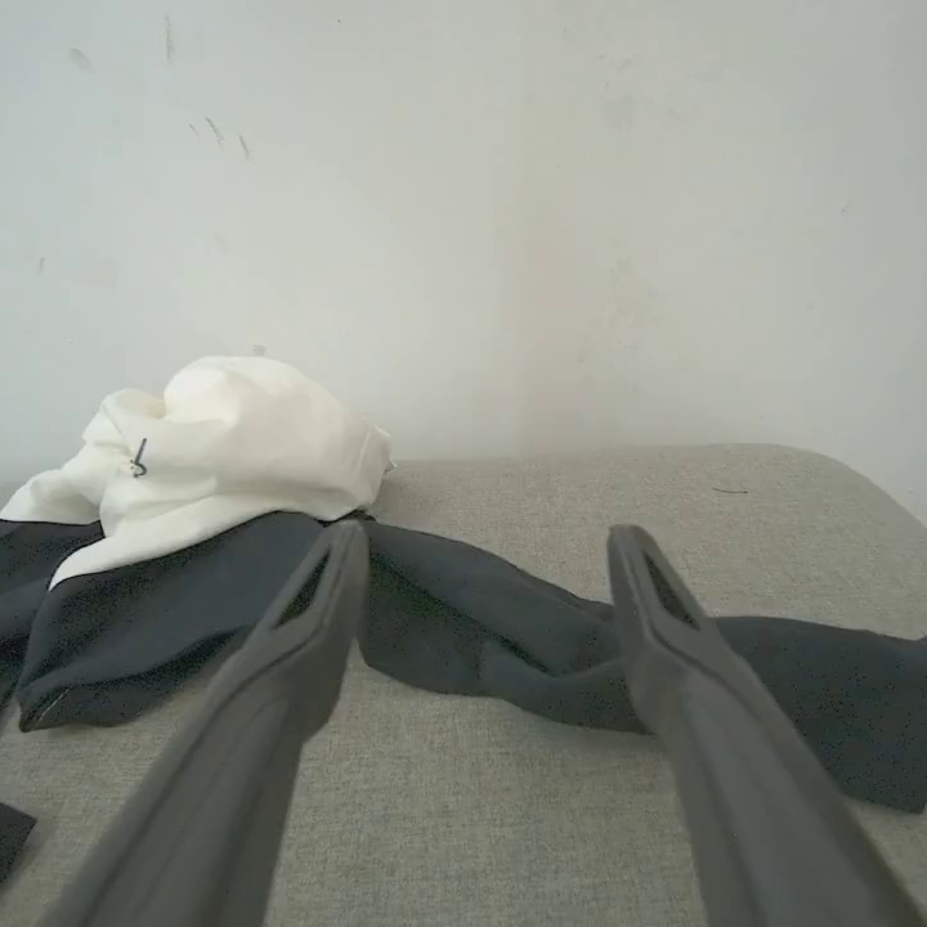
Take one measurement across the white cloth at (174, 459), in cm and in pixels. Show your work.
Real size ≈ 18.3 cm
Endpoints: (10, 498), (360, 417)
Size in pixels = √((360 - 10)² + (498 - 417)²) = 359 px
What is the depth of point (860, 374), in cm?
53.5
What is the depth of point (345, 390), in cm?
54.1
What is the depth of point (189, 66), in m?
0.413
